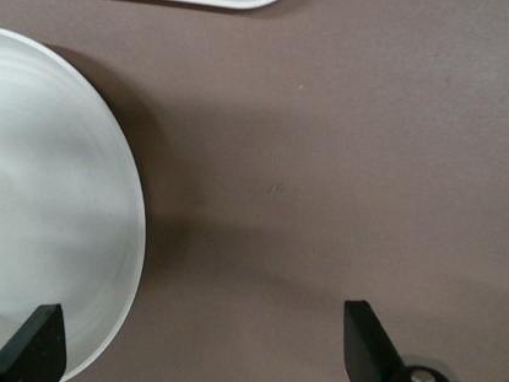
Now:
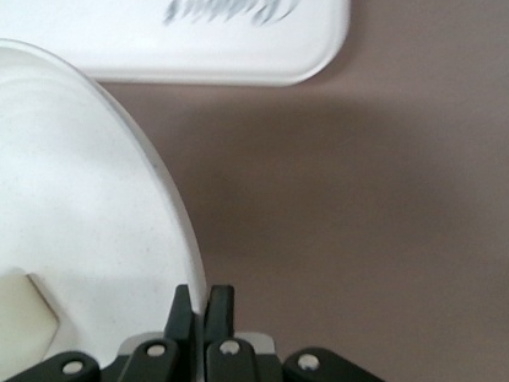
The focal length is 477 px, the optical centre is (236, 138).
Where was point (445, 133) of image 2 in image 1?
[414, 85]
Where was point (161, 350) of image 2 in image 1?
on the gripper
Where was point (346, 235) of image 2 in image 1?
[289, 196]
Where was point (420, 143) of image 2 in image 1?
[384, 94]
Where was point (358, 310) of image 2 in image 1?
[293, 284]
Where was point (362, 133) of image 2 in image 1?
[321, 77]
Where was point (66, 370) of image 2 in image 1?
on the gripper
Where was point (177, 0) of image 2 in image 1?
out of view
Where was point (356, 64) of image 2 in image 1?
out of view
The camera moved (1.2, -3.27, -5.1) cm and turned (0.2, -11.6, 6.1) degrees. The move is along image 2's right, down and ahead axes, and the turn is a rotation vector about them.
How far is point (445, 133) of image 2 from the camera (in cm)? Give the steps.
Match in image 1: (414, 85)
Lens distortion: small
Without the rotation = (414, 85) rotated by (-0.2, 11.6, -6.1) degrees = (527, 55)
Shift in x = 527 - 445 = 82 px
Pixels from centre = 527 - 236 = 291 px
Depth = (focal length · move right - pixels from centre · move ahead) / shift = (477 · 1.2 - 291 · (-5.1)) / 82 = (572.4 - (-1484.1)) / 82 = 2056.5 / 82 = 25.1 cm
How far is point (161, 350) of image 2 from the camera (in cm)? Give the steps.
Match in image 1: it moves with the camera, so can't triangulate
Depth by eye ≈ 11.6 cm
